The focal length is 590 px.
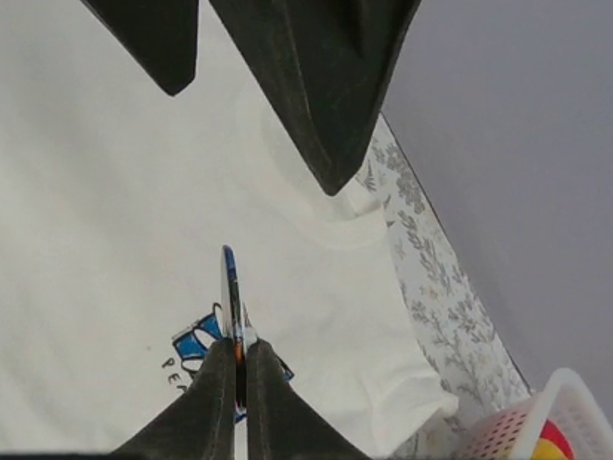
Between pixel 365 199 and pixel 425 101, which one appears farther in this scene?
pixel 425 101

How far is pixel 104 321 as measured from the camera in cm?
36.3

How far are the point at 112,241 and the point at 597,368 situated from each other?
543 mm

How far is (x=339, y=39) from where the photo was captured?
12.9cm

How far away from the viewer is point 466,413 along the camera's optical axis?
1.942ft

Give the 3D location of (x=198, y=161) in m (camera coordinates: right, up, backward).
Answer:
(-0.086, 0.054, -0.459)

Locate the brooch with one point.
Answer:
(230, 296)

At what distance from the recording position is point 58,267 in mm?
354

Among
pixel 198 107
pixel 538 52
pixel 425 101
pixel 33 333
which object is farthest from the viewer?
pixel 425 101

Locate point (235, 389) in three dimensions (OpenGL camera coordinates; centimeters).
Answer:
(-1.4, -3.0, -10.8)

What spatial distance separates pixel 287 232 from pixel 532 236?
0.954 feet

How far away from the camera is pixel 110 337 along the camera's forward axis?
362mm

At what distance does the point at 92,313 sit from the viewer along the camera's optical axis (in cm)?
36.0

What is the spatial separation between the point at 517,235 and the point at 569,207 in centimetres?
6.1

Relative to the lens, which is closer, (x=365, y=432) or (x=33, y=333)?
(x=33, y=333)

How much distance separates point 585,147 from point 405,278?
206 mm

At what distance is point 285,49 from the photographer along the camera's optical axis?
4.42 inches

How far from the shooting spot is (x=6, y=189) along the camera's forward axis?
34.8 cm
